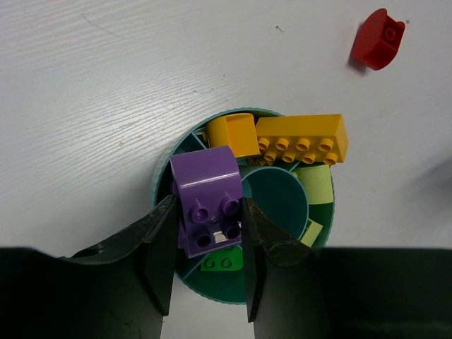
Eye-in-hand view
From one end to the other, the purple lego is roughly 53 millimetres.
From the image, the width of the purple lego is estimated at 29 millimetres.
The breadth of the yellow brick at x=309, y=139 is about 34 millimetres.
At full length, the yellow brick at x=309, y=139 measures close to 63 millimetres.
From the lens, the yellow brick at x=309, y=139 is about 191 millimetres away.
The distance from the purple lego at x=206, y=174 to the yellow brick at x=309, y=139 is 92 millimetres.
